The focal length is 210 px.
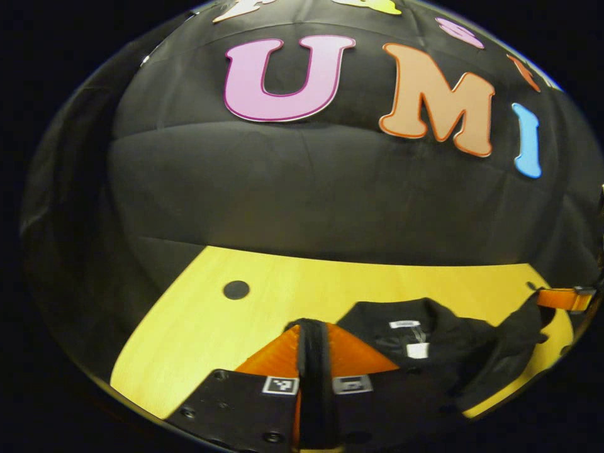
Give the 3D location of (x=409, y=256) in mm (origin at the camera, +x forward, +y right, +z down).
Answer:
(465, 283, 89)

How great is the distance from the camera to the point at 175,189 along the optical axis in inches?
17.50

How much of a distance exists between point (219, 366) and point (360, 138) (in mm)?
504

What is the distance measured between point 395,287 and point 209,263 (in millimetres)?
407

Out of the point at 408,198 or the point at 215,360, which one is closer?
the point at 215,360

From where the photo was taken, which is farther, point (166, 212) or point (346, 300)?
point (166, 212)

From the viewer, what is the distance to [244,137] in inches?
15.24

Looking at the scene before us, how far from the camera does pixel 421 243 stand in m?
0.442

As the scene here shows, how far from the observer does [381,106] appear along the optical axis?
31.6 centimetres

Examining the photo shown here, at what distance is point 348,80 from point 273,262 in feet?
1.594

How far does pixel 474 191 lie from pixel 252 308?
57.4 centimetres

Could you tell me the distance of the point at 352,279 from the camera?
1.300 feet

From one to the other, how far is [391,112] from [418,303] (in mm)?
430

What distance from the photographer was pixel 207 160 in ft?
1.357

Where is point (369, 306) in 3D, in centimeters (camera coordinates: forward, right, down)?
(29.6, 11.2, 15.2)

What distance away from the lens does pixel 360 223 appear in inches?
17.49

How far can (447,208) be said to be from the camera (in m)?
0.387

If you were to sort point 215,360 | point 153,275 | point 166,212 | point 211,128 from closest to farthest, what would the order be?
point 215,360
point 211,128
point 166,212
point 153,275

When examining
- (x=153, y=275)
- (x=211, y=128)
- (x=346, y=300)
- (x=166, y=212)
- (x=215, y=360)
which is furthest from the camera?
(x=153, y=275)

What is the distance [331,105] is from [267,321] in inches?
18.47

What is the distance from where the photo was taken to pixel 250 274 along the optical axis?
1.292ft

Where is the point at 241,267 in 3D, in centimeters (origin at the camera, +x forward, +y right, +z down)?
(41.2, -13.2, 10.1)
